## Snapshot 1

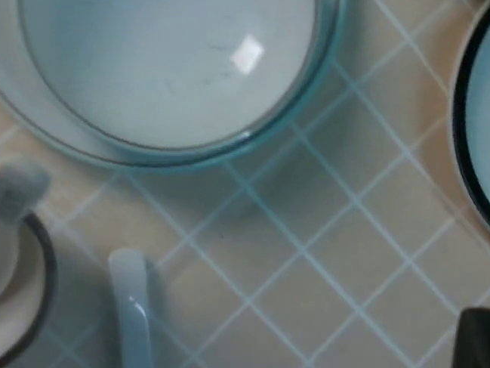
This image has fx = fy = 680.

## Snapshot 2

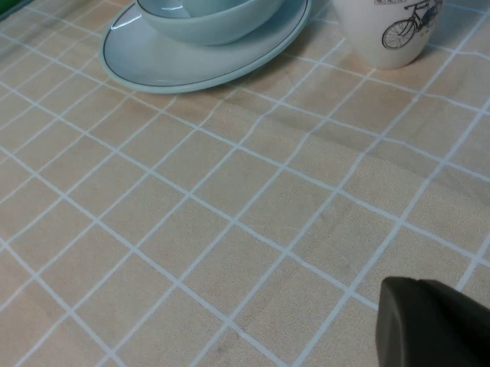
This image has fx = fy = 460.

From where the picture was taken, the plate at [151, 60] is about 38.8 cm away.
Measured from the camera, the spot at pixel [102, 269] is 26.8 cm away.
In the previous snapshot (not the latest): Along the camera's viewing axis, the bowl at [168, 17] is 32.6 cm out.
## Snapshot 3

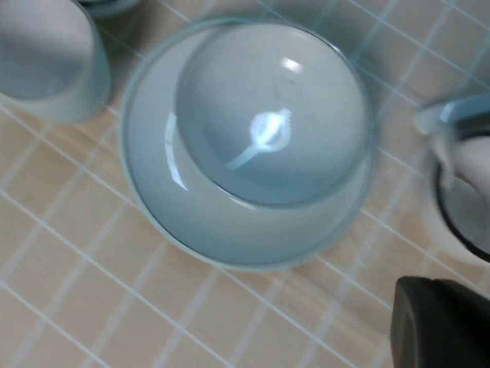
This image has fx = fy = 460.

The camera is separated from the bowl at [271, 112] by 34.1 cm.
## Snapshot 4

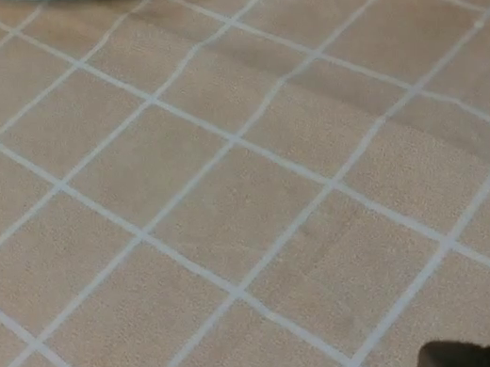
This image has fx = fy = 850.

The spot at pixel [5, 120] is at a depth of 31.0 cm.
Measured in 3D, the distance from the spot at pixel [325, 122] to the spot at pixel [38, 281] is 10.8 cm.
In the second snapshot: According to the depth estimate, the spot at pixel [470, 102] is 28.9 cm from the camera.
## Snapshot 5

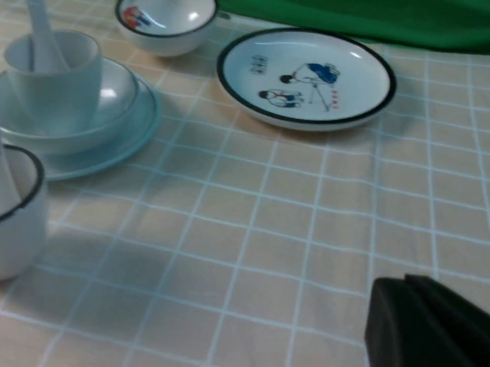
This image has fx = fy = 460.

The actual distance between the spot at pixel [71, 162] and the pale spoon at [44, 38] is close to 10.5 cm.
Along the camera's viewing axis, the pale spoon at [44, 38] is 38.2 cm out.
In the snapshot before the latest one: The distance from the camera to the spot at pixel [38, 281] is 26.1 cm.
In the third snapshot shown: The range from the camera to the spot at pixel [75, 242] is 32.3 cm.
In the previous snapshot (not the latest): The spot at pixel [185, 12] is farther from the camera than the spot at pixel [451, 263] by 8.9 cm.
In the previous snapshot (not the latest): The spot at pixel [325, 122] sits 28.8 cm from the camera.
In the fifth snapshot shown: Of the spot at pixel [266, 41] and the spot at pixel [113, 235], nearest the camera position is the spot at pixel [113, 235].
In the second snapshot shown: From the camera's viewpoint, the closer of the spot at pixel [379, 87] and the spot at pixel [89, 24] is the spot at pixel [379, 87].
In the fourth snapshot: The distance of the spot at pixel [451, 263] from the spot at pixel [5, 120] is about 16.6 cm.
